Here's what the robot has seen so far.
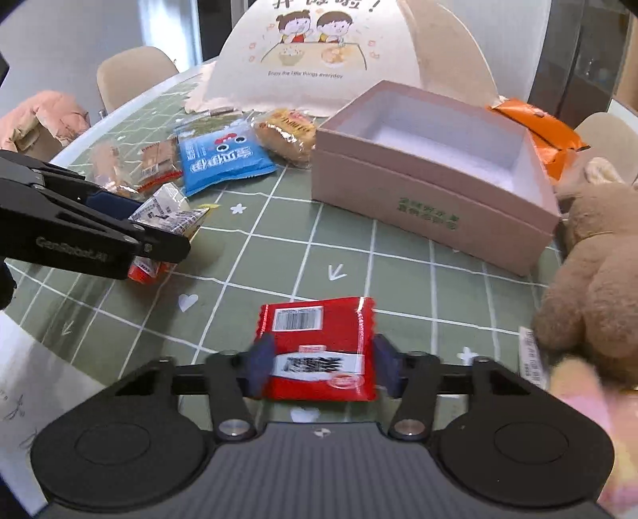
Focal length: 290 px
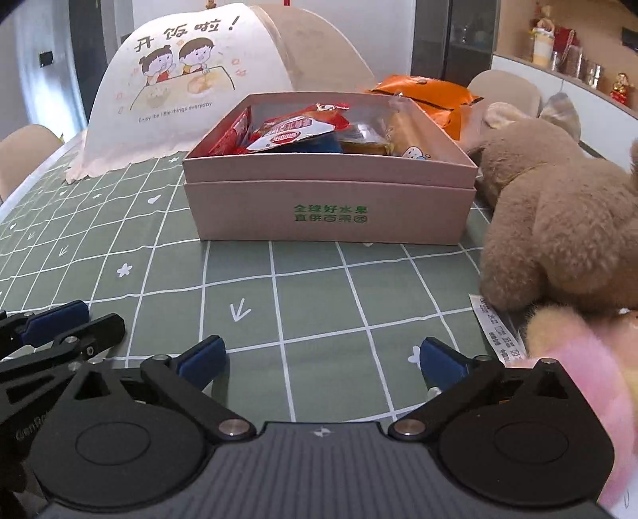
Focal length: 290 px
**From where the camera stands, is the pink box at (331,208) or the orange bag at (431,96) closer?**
the pink box

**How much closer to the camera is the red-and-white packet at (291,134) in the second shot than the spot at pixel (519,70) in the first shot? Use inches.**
41.6 in

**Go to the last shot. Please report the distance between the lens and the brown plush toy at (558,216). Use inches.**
roughly 4.2 in

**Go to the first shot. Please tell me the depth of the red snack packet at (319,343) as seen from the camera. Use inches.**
roughly 5.3 in

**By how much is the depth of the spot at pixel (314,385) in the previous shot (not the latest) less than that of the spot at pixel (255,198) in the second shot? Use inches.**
2.5 in

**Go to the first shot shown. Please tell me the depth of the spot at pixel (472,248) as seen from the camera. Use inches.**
roughly 8.5 in

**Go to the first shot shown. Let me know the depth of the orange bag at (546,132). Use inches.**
roughly 10.3 in

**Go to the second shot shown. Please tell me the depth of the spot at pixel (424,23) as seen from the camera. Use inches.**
roughly 50.3 in

